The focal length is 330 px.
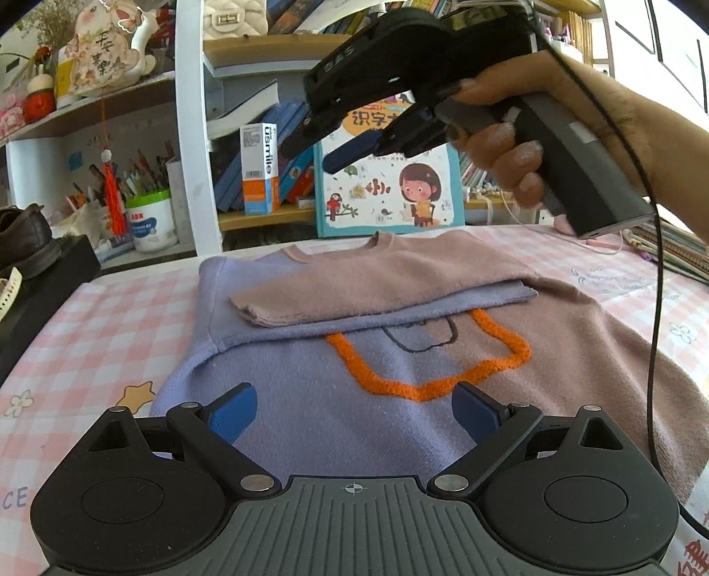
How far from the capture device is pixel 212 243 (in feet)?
1.504

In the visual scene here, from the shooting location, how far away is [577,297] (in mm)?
282

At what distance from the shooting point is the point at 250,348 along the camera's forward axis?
0.752 feet

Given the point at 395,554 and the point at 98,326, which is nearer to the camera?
the point at 395,554

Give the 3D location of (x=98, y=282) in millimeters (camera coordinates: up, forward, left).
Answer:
(36, 397, 396)

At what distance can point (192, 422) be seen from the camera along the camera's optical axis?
0.262ft

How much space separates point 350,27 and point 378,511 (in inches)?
25.82

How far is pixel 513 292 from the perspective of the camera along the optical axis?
11.45 inches

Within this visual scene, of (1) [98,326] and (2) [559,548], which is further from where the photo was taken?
(1) [98,326]

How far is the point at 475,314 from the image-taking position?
0.883 feet

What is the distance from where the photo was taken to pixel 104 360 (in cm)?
22.7

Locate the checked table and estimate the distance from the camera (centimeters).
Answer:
[89, 319], 29.0 centimeters

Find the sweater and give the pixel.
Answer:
(319, 399)

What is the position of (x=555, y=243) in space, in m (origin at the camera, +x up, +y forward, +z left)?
(0.107, 0.485, -0.341)

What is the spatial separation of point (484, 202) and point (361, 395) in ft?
1.690

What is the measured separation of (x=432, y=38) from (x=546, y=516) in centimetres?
18.5

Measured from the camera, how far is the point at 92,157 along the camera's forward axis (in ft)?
1.777

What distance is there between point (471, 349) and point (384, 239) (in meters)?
0.233

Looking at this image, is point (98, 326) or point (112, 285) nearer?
point (98, 326)
